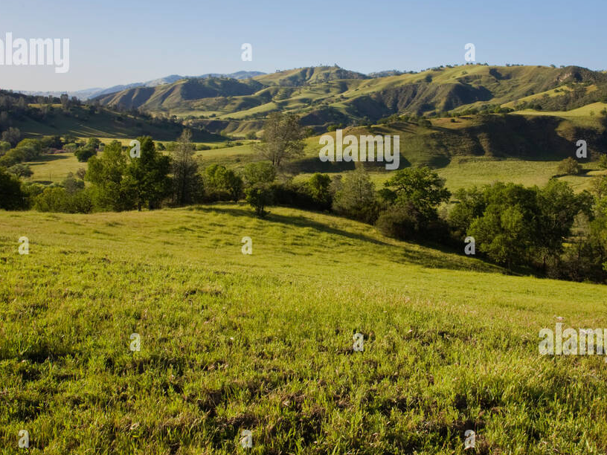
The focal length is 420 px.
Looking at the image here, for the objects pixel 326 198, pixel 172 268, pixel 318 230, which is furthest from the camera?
pixel 326 198

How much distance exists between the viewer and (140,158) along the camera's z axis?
203 ft

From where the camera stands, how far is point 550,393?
6458 millimetres

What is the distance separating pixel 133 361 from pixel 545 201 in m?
68.1

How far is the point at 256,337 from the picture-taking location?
882cm

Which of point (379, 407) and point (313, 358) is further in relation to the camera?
point (313, 358)

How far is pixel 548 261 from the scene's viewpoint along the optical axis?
59729 mm

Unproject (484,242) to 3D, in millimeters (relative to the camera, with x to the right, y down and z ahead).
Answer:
(26478, 2179, 59433)

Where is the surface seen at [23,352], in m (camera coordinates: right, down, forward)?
(-4.54, 1.99, 7.96)

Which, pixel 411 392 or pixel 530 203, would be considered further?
pixel 530 203

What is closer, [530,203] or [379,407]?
[379,407]

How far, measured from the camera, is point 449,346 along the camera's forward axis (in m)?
8.54

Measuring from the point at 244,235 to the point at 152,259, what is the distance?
2774 centimetres

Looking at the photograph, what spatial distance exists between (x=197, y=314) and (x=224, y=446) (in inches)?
198

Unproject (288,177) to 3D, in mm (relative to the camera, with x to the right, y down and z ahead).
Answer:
(-2160, -8873, 73628)

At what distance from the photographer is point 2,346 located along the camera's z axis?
26.4ft

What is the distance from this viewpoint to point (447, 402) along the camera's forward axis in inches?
243

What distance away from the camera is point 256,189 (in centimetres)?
5730

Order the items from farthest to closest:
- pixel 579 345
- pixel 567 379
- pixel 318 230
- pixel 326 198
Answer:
pixel 326 198
pixel 318 230
pixel 579 345
pixel 567 379

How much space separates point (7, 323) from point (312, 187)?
63.4 meters

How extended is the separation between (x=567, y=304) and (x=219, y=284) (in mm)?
22970

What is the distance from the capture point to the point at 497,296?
25.4 metres

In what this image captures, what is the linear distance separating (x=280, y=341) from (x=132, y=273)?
8049 millimetres
